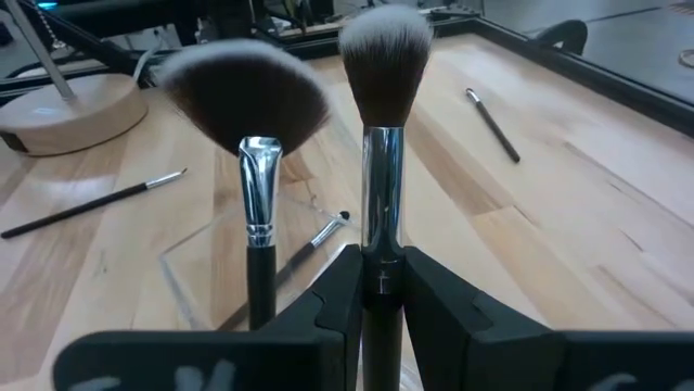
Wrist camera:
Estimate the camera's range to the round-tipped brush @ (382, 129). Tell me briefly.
That's 9.1 centimeters.
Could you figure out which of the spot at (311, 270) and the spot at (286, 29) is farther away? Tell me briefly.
The spot at (286, 29) is more distant.
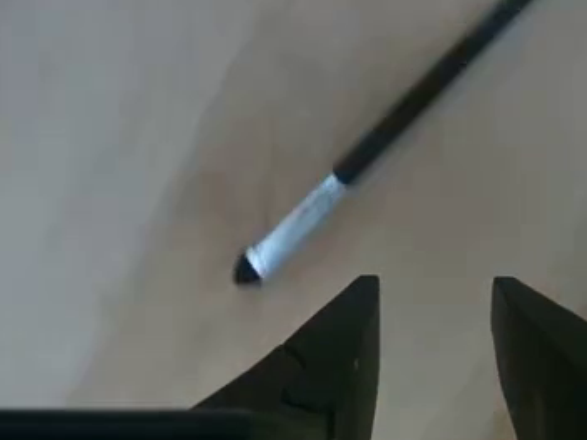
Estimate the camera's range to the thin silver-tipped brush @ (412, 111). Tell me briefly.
That's 11.9 centimeters.
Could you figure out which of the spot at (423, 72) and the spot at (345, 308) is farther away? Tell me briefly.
The spot at (423, 72) is more distant.
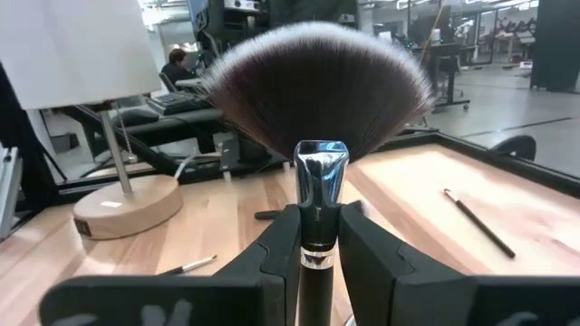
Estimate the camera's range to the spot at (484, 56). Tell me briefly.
That's 460.0 centimeters.
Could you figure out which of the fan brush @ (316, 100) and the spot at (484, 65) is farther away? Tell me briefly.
The spot at (484, 65) is more distant.
